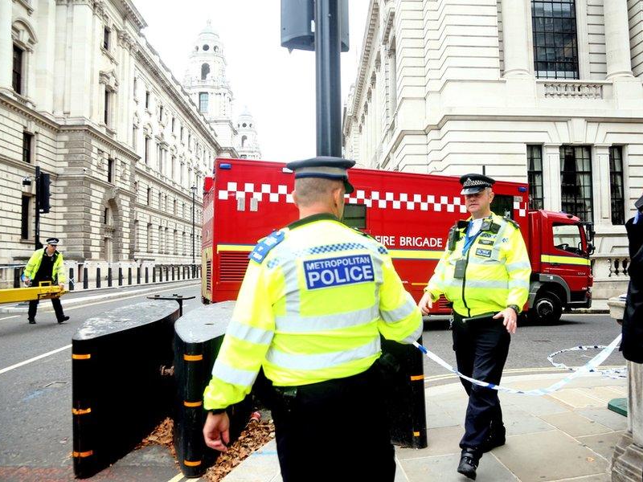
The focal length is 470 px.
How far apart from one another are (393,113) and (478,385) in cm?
2510

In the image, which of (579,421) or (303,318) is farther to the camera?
(579,421)

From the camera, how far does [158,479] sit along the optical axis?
11.2 feet

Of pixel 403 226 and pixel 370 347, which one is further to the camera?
pixel 403 226

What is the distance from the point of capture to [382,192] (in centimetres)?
965

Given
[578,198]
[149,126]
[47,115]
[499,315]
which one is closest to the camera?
[499,315]

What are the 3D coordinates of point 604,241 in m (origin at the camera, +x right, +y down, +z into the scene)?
(11.11, 0.02, 17.75)

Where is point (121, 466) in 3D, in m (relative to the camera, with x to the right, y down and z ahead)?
(-1.51, 1.71, 3.64)

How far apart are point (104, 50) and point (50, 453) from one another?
39.7 m

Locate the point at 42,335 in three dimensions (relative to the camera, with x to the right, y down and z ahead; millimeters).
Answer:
(-5520, 1873, 9615)

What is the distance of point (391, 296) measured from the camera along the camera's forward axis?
1.97m

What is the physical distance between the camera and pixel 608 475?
290cm

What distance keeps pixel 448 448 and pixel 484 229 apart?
5.52ft

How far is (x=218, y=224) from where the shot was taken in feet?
28.8

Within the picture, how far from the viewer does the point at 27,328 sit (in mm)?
10596

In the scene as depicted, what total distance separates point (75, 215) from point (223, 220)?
95.9ft

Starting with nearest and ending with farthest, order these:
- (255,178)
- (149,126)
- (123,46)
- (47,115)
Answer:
1. (255,178)
2. (47,115)
3. (123,46)
4. (149,126)

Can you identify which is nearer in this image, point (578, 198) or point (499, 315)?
point (499, 315)

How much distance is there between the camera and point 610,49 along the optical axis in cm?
1890

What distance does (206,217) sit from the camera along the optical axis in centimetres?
992

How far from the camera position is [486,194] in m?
3.42

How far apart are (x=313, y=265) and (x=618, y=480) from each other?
8.07 feet

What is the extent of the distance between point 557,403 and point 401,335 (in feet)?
10.7
